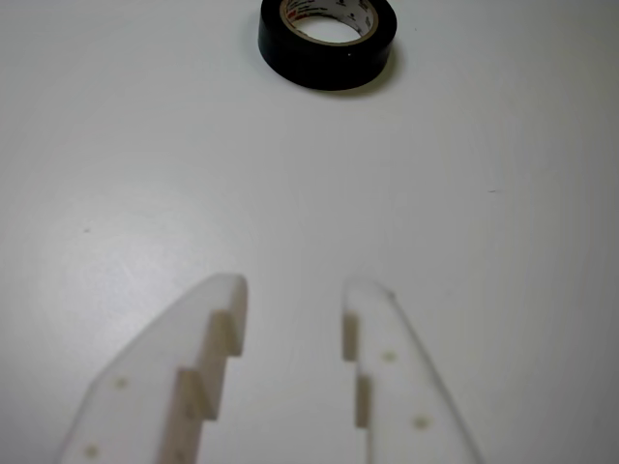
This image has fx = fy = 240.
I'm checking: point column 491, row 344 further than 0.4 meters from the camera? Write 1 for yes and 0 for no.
0
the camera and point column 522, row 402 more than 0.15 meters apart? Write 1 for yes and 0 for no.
1
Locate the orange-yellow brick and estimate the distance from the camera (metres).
can't see any orange-yellow brick
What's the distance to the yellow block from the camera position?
no yellow block visible
